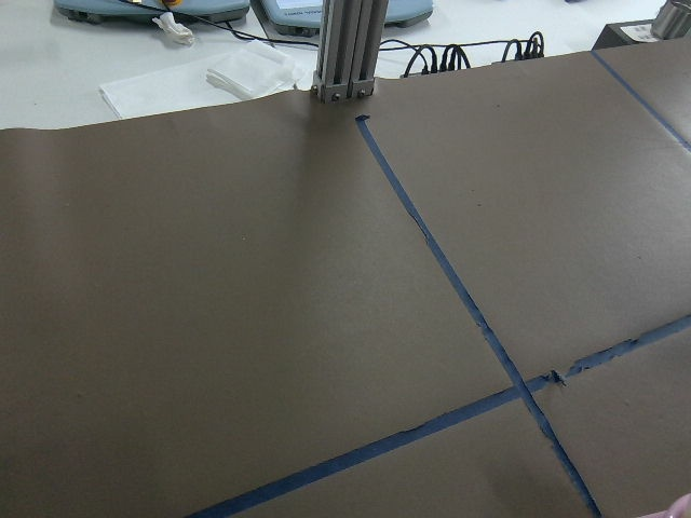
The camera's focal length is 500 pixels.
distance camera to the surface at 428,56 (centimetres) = 78.5
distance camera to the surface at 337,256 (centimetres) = 46.5
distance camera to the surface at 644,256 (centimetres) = 51.5
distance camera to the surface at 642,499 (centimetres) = 37.3
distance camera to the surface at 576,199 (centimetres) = 55.0
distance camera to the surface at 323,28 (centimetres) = 51.8
